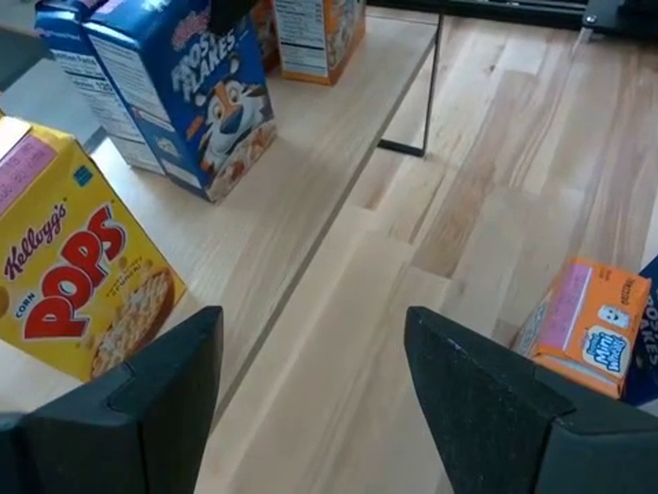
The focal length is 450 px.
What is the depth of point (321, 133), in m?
0.308
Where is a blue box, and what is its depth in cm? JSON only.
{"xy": [187, 73], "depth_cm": 22.3}
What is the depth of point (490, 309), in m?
0.370
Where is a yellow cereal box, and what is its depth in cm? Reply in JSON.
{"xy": [19, 246], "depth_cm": 16.0}
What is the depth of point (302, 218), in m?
0.273
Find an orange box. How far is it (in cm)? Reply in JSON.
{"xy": [321, 25], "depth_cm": 29.1}
